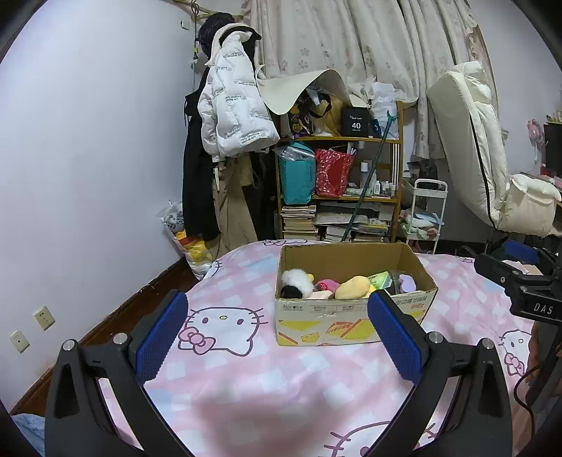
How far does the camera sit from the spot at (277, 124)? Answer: 42.1 inches
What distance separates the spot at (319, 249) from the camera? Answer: 15.3 inches
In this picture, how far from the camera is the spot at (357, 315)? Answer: 10.6 inches
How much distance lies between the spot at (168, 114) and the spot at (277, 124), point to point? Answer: 25.7 inches
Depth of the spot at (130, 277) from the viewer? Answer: 36.9 inches
